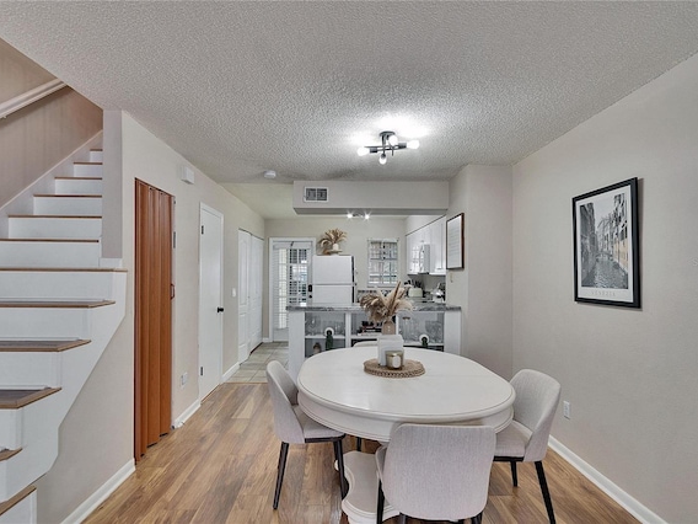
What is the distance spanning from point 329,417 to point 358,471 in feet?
2.54

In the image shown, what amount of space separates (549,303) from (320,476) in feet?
7.27

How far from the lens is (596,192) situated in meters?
2.41

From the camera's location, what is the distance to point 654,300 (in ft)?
6.64

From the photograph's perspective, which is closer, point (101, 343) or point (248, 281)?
point (101, 343)

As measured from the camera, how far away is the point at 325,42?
5.44ft

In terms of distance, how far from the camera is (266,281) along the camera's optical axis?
22.9 feet

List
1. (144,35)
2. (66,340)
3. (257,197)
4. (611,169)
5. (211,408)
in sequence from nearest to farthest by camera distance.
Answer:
(144,35) → (66,340) → (611,169) → (211,408) → (257,197)

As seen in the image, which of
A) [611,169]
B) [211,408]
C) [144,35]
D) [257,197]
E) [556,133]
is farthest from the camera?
[257,197]

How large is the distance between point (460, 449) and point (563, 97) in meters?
2.08

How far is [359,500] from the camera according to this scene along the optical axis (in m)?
2.01

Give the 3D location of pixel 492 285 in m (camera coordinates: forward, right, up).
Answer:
(3.55, 1.40, -0.23)

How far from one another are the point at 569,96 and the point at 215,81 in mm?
2075

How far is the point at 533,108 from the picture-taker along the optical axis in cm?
236

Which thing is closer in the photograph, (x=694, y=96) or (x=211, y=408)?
(x=694, y=96)

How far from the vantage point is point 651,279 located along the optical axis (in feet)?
6.68

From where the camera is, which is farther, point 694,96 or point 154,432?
point 154,432

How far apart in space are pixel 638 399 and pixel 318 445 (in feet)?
7.25

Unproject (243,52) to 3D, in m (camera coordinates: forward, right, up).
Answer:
(1.72, -0.50, 1.00)

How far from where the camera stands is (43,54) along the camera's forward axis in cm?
170

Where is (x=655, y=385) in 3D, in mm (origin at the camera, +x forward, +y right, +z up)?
(2002, 1673, -675)

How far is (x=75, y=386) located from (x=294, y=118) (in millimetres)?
2043

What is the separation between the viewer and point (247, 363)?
5528 mm
